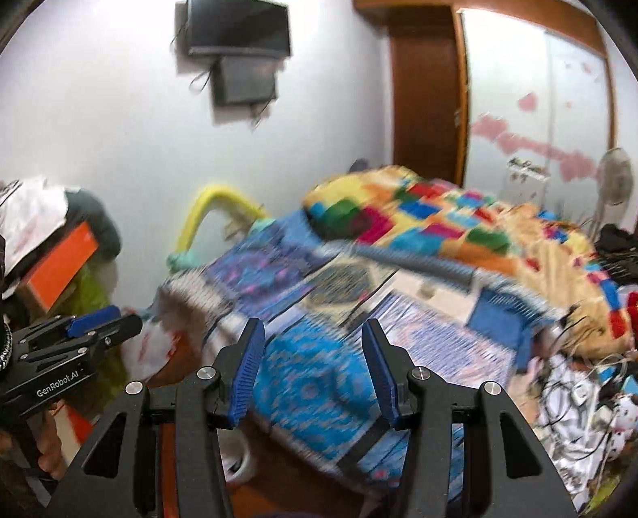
**Question:** What's the z-distance of the surface at x=233, y=307 from the camera?
**Answer:** 48.9 centimetres

**Question:** How far is the surface at x=428, y=366 from where the picture was taken?
**Answer:** 37.4 centimetres

**Question:** the depth at the surface at x=295, y=162?
**Answer:** 164.0 centimetres

**Question:** Which object, the surface at x=148, y=379 or the surface at x=164, y=263, has more distance to the camera?
**Answer:** the surface at x=164, y=263

**Question:** Depth of the surface at x=230, y=70 from the viewer?
**Answer:** 92.3 centimetres

**Question:** The surface at x=164, y=263 is how far from the surface at x=428, y=366?
**Answer:** 120.3 centimetres

**Question:** What distance is the surface at x=206, y=190 from the camera at?
**Answer:** 115.4 centimetres

**Question:** what's the real distance the surface at x=233, y=307 to the surface at x=295, y=162
**Answer:** 138.4 centimetres

